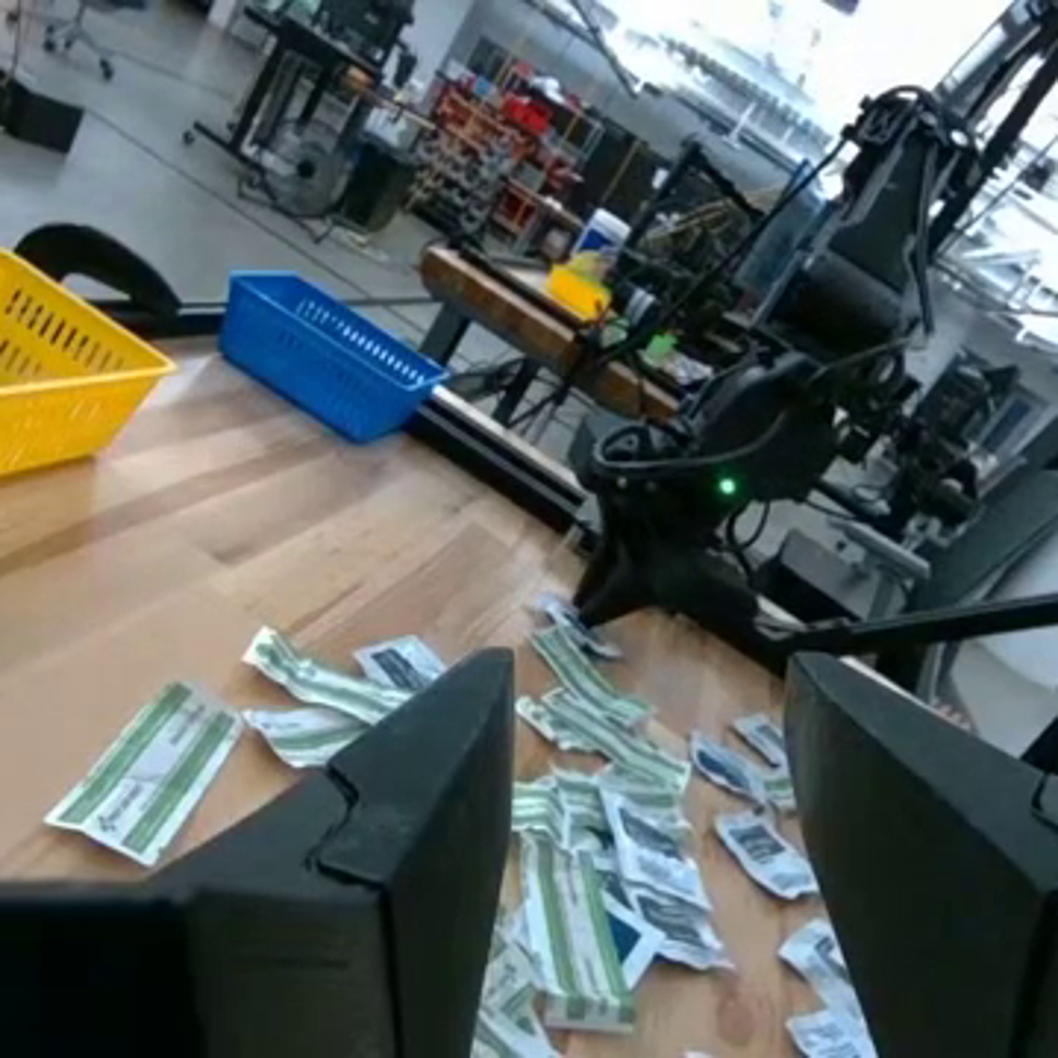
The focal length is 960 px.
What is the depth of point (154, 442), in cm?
51.8
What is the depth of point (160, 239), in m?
3.414
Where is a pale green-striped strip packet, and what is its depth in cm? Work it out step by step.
Position in the image: (130, 803)
Edge pixels: (112, 747), (194, 803)
Span in the image = sqrt((194 - 112)**2 + (803 - 747)**2) = 99 px
Physical span ~ 3.4 cm
Distance = focal length * physical span / span in the image = 960 * 3.4 / 99 = 33.0 cm
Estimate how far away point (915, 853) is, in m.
0.073
